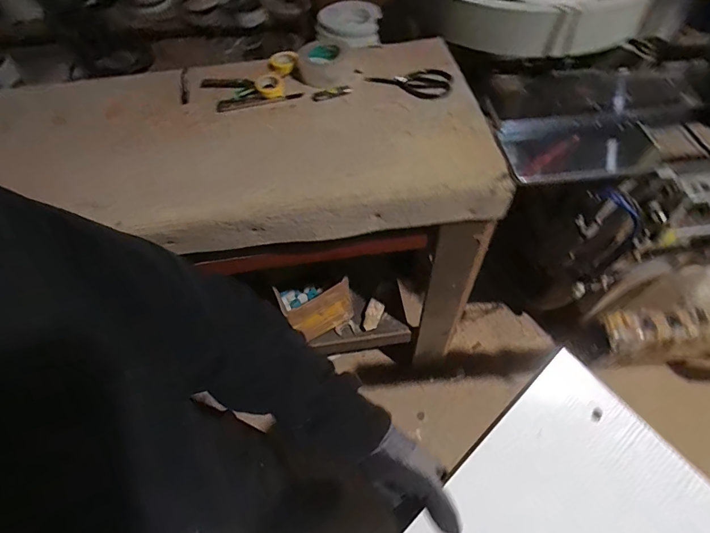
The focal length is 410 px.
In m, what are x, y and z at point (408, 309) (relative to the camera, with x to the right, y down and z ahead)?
(0.185, 0.150, 1.407)

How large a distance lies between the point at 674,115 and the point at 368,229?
72.0 cm

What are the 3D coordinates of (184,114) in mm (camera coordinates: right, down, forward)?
(-368, -327, 880)

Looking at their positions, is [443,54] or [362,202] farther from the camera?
[443,54]

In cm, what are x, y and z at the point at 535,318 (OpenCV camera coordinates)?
(72.3, 21.0, 163.5)

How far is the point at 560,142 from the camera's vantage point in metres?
1.090

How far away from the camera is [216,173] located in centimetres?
84.8

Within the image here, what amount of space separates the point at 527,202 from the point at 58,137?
52.62 inches

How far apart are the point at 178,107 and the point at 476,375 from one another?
1200 millimetres

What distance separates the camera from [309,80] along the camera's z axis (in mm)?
924

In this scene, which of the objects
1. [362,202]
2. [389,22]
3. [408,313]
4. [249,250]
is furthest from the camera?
[408,313]

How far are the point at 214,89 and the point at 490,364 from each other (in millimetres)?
1179

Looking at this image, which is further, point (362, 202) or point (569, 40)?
point (569, 40)

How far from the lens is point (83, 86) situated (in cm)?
88.9

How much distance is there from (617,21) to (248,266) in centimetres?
101.5

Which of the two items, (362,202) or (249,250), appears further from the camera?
(249,250)

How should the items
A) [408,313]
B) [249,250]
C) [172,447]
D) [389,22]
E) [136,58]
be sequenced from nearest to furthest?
[172,447], [249,250], [389,22], [408,313], [136,58]

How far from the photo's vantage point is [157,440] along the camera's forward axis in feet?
1.295

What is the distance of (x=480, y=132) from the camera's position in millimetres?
774

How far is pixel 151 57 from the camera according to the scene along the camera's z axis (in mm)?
2393

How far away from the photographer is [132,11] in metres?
1.987

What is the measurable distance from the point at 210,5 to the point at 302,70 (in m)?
1.686

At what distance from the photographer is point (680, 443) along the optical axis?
4.713 ft
